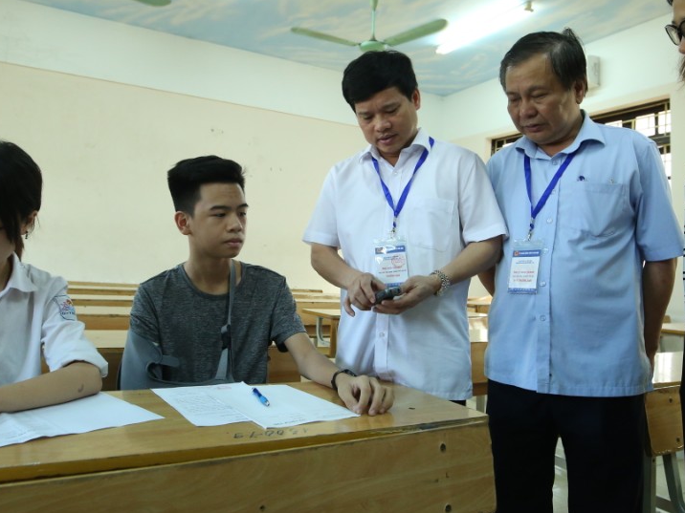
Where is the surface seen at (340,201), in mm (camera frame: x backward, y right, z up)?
(-1564, -7, 159)

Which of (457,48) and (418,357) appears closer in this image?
(418,357)

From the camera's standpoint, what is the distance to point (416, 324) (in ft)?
4.54

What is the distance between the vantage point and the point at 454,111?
816 cm

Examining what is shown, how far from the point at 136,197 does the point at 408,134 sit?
5464 mm

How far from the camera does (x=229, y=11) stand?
5.73m

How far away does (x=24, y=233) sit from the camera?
121cm

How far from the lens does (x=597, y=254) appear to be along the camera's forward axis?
1325mm

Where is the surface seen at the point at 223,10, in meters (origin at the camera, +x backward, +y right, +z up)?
(-5.68, -1.24, 2.59)

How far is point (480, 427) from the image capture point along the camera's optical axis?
1.06 meters

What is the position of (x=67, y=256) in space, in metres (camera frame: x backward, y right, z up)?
(-5.95, -2.91, 0.02)

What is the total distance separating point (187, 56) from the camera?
21.6ft

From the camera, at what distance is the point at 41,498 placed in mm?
705

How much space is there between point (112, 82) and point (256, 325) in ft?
18.5

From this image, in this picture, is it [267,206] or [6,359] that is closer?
[6,359]

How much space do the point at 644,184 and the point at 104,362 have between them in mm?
1311

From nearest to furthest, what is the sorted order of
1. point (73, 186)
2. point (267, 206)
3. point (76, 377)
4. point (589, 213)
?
point (76, 377), point (589, 213), point (73, 186), point (267, 206)

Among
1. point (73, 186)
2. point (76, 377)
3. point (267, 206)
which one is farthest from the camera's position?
point (267, 206)

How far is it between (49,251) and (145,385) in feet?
17.2

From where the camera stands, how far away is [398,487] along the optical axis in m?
0.96

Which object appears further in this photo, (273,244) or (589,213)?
(273,244)

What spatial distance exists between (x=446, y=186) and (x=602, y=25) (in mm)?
5490

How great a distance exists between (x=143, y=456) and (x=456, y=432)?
1.77ft
